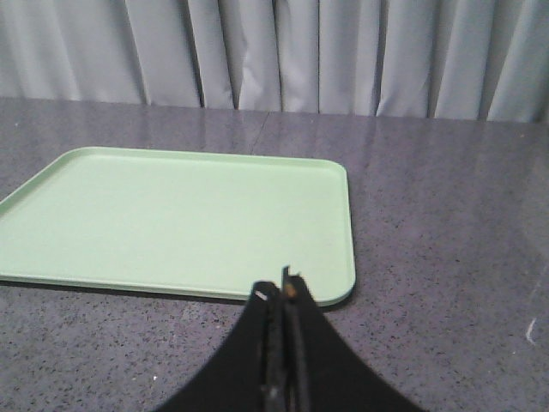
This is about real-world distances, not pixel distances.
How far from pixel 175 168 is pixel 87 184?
10.7 cm

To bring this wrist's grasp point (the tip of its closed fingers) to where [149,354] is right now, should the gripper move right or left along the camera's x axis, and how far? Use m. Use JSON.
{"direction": "left", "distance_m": 0.091}

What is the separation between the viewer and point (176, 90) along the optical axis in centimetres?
79.0

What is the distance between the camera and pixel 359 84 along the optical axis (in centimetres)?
75.2

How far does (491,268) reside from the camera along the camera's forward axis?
392 mm

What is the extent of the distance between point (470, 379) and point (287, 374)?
0.860 ft

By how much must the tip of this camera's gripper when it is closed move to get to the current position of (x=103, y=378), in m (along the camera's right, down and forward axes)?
(-0.117, 0.092, 0.173)

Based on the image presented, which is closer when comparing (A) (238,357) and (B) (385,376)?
(A) (238,357)

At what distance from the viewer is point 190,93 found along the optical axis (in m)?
0.79

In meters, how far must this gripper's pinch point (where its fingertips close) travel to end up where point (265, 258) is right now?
0.28

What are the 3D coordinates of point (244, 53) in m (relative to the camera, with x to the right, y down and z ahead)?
(-0.047, -0.251, 0.749)

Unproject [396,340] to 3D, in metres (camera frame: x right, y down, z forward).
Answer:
(0.094, 0.108, 0.319)

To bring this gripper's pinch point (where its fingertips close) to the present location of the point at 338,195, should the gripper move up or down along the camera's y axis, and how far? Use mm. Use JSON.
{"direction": "up", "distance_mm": 33}

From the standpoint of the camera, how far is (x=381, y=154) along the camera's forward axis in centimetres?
60.8

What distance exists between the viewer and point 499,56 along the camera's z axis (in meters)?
0.69

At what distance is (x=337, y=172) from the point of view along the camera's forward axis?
54.3 centimetres

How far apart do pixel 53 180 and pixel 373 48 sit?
532 mm

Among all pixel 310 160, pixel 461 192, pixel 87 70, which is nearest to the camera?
pixel 461 192

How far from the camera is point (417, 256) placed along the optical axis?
406mm

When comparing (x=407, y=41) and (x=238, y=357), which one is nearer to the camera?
(x=238, y=357)

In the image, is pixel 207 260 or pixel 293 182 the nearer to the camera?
pixel 207 260

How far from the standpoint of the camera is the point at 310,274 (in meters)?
0.38

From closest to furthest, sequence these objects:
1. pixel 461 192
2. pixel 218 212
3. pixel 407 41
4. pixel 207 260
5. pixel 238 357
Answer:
1. pixel 238 357
2. pixel 207 260
3. pixel 218 212
4. pixel 461 192
5. pixel 407 41

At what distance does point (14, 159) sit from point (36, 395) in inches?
15.98

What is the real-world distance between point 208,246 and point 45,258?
14.9cm

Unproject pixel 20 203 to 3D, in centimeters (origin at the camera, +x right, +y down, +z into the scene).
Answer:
(-28.1, 0.9, 47.6)

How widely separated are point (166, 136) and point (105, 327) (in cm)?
38.7
